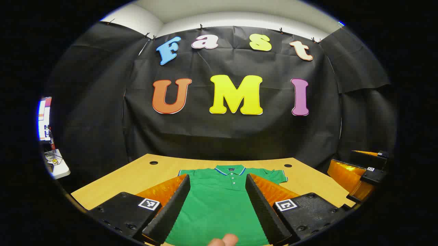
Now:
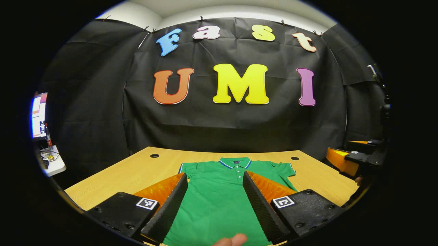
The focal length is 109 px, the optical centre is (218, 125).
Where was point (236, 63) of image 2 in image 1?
[233, 74]
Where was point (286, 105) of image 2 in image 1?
[280, 115]
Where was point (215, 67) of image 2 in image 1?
[211, 78]
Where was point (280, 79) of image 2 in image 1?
[275, 90]
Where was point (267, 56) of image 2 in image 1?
[262, 67]
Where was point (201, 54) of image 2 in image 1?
[199, 64]
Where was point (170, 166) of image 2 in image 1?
[168, 173]
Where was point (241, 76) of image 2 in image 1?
[236, 87]
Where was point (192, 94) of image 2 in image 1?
[190, 104]
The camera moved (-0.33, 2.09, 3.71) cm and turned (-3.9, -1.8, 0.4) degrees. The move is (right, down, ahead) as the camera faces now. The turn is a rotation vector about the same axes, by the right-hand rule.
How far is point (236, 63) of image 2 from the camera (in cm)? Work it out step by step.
Same point in image 1: (233, 74)
Lens distortion: too large to triangulate
Depth by eye ≈ 61.3 cm
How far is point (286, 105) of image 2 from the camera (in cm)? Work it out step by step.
Same point in image 1: (280, 115)
Lens distortion: too large to triangulate
Depth by eye ≈ 59.5 cm
